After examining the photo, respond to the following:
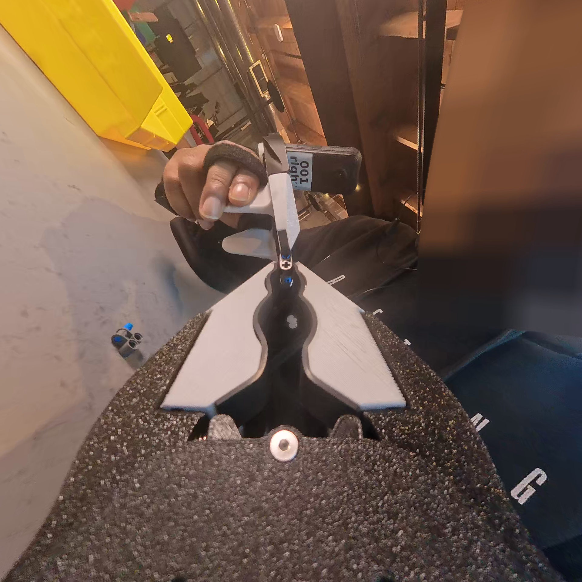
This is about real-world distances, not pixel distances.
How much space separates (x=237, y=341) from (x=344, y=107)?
15.479 ft

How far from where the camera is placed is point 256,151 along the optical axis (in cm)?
25.0

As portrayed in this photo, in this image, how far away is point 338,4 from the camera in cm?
290.5

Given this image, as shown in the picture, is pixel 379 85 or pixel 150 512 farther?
pixel 379 85

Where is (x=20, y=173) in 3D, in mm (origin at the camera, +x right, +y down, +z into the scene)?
(-179, -78, 161)

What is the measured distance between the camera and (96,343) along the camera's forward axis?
0.454 ft

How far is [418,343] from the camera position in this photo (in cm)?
28.5

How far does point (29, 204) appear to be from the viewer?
15.3 centimetres

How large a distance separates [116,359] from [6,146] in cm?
16.4

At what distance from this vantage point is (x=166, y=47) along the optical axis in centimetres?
347.3

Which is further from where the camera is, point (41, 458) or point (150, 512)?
point (41, 458)

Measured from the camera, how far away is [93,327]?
5.61 inches

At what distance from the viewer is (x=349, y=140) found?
4.072m

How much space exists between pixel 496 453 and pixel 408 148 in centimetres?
479.4

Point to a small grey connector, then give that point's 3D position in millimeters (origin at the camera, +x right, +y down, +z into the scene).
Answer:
(285, 265), at (-3, -15, 140)

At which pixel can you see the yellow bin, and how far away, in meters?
(94, 69), 0.271 meters

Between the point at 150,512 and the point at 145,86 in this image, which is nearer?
the point at 150,512

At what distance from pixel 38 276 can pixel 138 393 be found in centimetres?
12.0

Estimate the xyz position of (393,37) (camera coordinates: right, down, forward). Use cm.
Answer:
(125.7, -312.1, 300.9)
